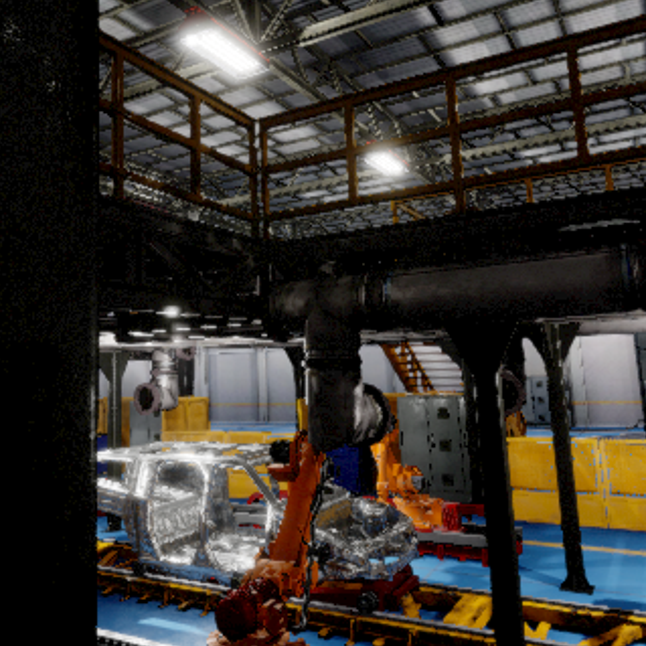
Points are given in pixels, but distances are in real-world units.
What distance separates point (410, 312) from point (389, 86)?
88.1 inches

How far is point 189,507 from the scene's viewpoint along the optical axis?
9922 mm

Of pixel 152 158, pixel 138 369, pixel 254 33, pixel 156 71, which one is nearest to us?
pixel 156 71

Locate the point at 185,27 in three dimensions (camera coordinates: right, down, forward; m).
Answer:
(-2.00, -4.24, 8.77)

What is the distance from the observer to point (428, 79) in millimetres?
5838

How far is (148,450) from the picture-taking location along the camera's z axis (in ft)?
32.0

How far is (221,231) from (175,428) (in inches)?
481

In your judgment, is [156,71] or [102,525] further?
[102,525]

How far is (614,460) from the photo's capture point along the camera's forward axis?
12071 mm

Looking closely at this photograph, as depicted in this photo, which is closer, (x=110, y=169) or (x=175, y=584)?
(x=110, y=169)

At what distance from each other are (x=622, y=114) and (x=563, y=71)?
3.82 meters

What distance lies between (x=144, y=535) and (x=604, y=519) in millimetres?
8048

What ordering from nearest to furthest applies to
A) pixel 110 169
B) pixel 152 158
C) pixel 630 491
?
pixel 110 169 < pixel 630 491 < pixel 152 158

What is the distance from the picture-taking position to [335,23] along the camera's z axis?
9.60 metres

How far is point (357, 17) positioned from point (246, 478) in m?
10.4

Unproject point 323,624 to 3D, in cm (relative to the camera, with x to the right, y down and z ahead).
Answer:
(-5, 334, 762)

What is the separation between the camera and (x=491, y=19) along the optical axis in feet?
38.9

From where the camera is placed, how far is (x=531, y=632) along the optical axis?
7.13 metres

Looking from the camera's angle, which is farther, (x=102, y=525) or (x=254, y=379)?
(x=254, y=379)

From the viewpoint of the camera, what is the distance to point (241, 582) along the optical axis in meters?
5.70

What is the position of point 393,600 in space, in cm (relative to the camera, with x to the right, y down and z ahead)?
(73, 303, 759)

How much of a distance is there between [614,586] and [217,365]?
3058cm

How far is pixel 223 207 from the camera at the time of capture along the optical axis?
19.8 ft
